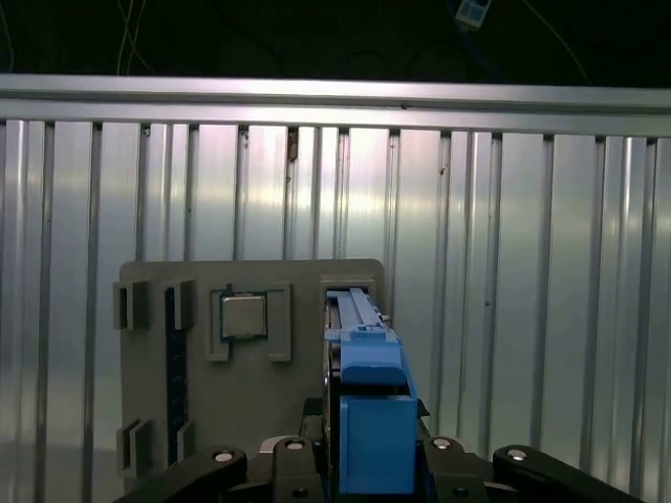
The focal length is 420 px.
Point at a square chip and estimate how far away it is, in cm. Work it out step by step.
Pixel: (244, 313)
Edges: (221, 316), (265, 316)
Apparent size = 265 - 221 = 44 px
Real size ≈ 3.3 cm
Distance from the camera = focal length * real size / apparent size = 420 * 3.3 / 44 = 31.5 cm
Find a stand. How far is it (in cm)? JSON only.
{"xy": [147, 355], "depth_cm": 32.5}
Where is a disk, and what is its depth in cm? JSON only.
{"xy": [368, 410], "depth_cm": 11.4}
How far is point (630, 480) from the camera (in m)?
0.324
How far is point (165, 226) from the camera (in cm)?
33.4
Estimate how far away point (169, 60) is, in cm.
118.4
